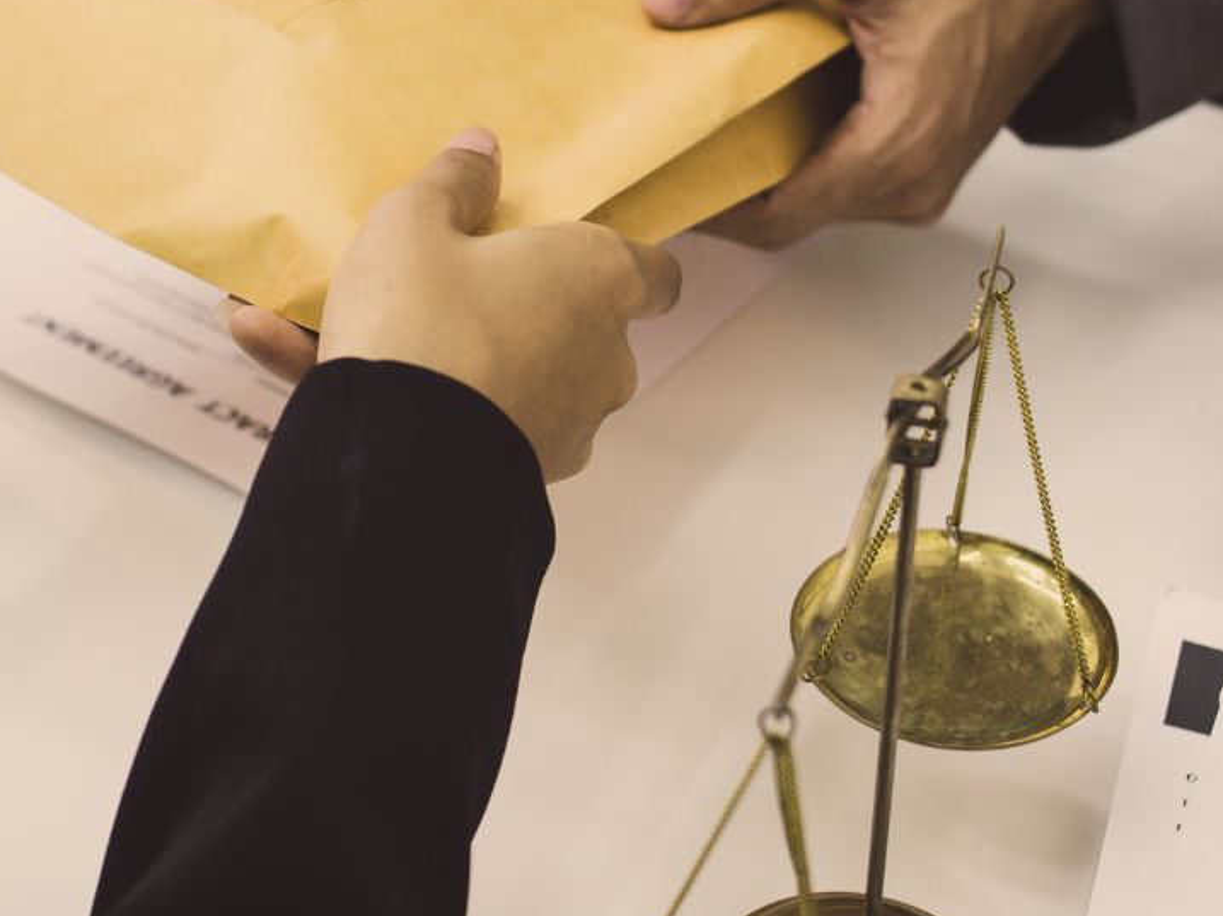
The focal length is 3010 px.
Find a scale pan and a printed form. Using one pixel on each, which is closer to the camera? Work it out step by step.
Scale pan: at (967, 643), depth ≈ 83.5 cm
Printed form: at (183, 342), depth ≈ 102.5 cm
Depths: 83.5 < 102.5
Closer: scale pan
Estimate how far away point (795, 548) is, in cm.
95.9
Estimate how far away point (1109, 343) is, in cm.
104.5
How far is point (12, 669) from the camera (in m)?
0.904
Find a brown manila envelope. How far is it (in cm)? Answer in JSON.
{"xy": [338, 23], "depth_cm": 92.3}
